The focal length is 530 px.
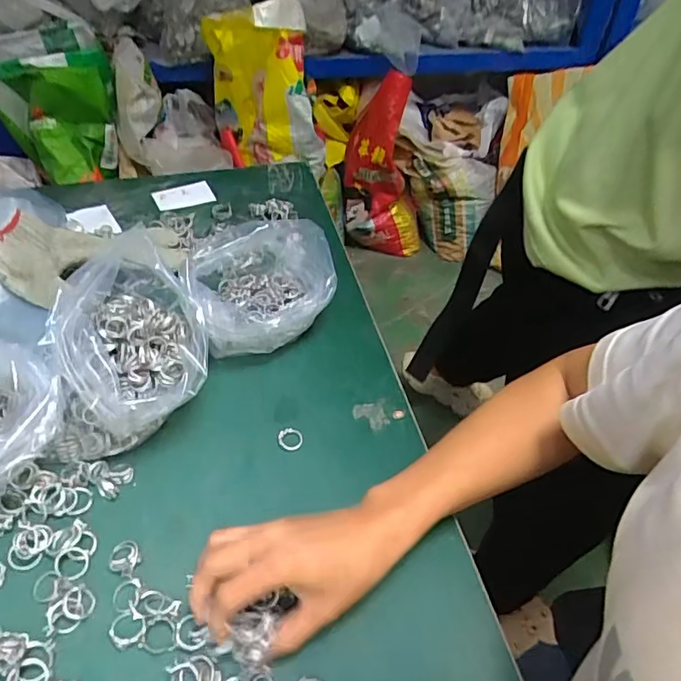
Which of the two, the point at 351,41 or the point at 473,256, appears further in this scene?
the point at 351,41

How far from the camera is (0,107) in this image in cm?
137.2

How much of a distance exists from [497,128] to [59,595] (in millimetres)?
1964

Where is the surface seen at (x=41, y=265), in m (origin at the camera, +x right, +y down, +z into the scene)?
(-0.301, -0.075, 0.537)

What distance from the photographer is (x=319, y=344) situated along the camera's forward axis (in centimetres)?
53.9

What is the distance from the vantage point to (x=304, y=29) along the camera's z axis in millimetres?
1551

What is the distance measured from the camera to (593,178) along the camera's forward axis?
1.586ft

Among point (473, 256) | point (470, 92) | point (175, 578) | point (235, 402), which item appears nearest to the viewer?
point (175, 578)

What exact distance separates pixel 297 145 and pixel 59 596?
55.06 inches

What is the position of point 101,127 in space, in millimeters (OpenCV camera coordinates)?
(-637, -568, 1425)

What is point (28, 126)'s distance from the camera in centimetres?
141.6

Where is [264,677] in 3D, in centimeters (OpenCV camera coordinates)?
(-4.7, 21.0, 33.3)

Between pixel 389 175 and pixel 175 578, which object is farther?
pixel 389 175

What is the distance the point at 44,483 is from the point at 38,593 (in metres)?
0.09

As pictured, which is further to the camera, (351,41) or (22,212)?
(351,41)

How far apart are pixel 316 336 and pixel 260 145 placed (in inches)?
44.01

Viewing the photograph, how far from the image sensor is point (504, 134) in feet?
6.16

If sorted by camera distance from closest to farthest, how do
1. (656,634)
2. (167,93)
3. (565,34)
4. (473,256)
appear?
1. (656,634)
2. (473,256)
3. (167,93)
4. (565,34)

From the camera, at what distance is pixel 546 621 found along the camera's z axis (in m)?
0.97

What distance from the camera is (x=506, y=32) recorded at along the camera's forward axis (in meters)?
1.76

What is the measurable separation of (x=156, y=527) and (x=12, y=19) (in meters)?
1.65

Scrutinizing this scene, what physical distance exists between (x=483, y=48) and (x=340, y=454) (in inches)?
67.43

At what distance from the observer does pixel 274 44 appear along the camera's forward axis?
55.77 inches
